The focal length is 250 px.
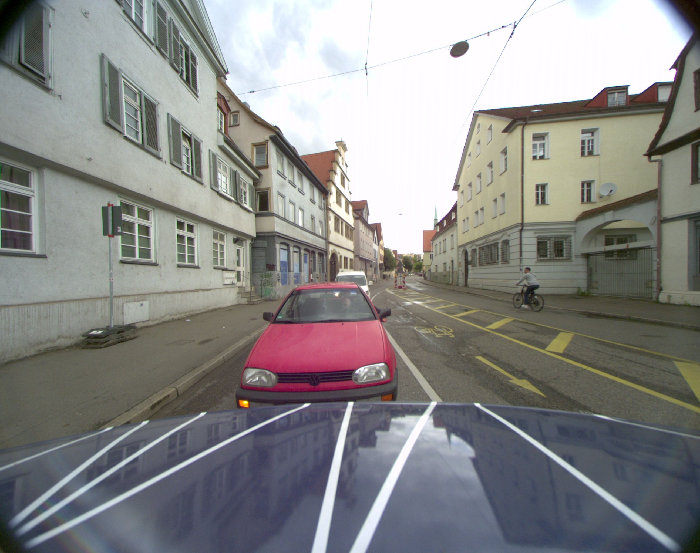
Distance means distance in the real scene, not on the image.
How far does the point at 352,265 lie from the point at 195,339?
93.4ft

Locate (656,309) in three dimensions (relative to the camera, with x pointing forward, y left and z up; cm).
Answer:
(978, -1215, -121)

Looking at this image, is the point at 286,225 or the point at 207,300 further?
the point at 286,225

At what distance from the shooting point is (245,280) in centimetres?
1321

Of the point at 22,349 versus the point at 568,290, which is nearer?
the point at 22,349

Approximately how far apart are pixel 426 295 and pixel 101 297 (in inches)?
671

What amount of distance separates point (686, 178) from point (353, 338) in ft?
50.9

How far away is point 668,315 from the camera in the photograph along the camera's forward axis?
860 cm

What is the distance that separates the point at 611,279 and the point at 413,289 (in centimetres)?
1411

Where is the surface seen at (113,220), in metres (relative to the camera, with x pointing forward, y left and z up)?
(5.15, 4.98, 1.24)

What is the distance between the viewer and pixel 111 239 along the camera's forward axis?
203 inches

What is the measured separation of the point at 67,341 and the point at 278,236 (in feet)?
33.6

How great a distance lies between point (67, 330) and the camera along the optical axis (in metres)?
4.90

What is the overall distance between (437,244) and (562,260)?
23.5m

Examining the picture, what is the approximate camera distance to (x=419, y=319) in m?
8.93

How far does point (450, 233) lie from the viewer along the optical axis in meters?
30.6

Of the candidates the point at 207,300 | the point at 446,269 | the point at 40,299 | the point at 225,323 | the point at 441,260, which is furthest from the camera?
the point at 441,260

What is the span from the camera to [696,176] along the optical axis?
9.40 metres

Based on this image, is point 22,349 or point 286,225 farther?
point 286,225

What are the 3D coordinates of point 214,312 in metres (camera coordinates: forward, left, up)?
(10.00, 5.56, -1.36)

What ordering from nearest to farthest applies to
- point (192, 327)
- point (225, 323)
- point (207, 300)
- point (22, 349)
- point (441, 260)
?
point (22, 349)
point (192, 327)
point (225, 323)
point (207, 300)
point (441, 260)

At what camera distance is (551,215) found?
15117mm

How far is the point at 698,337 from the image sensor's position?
6.38 metres
